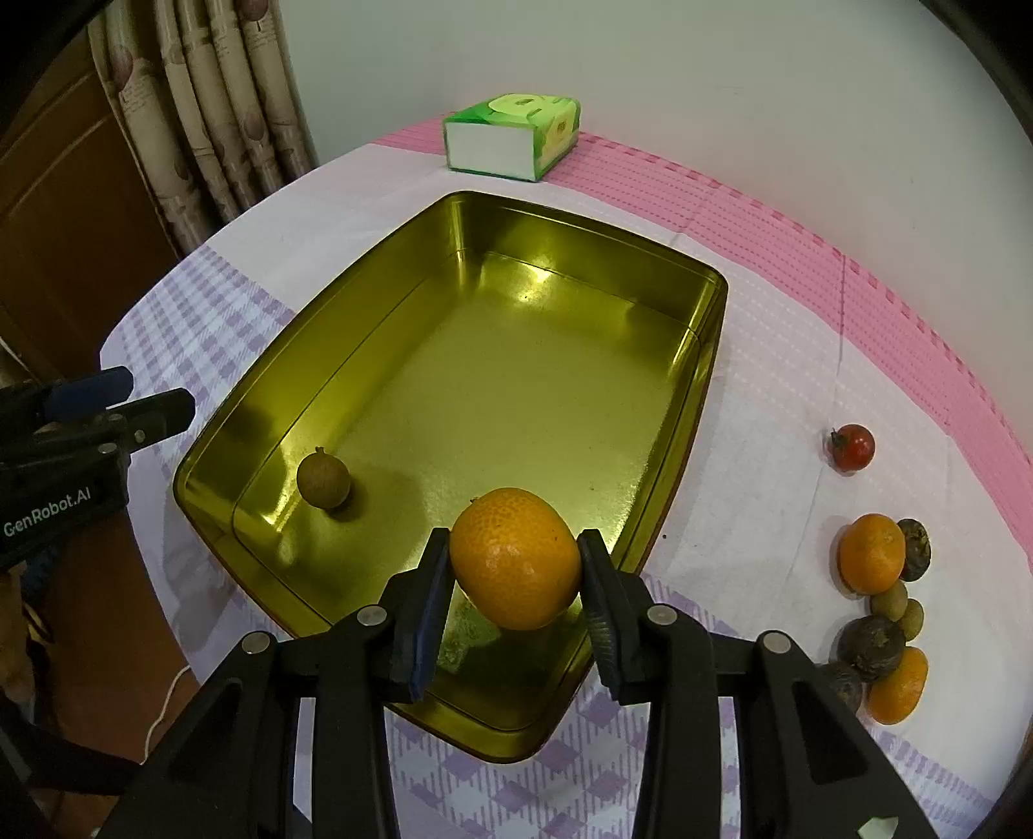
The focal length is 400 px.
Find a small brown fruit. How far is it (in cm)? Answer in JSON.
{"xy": [324, 482], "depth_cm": 15.5}
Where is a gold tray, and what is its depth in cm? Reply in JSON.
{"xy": [507, 342], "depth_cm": 21.0}
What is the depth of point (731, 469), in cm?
17.9
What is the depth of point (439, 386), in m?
0.20
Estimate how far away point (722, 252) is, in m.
0.26
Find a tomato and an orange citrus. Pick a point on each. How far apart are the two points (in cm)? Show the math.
Tomato: at (851, 444), depth ≈ 16.2 cm
Orange citrus: at (511, 546), depth ≈ 10.0 cm
Gap in the image plane ≈ 18.9 cm
Depth gap = 16.2 − 10.0 = 6.2 cm
Distance = √(gap in the image plane² + depth gap²) = √(18.9² + 6.2²) = 19.9 cm
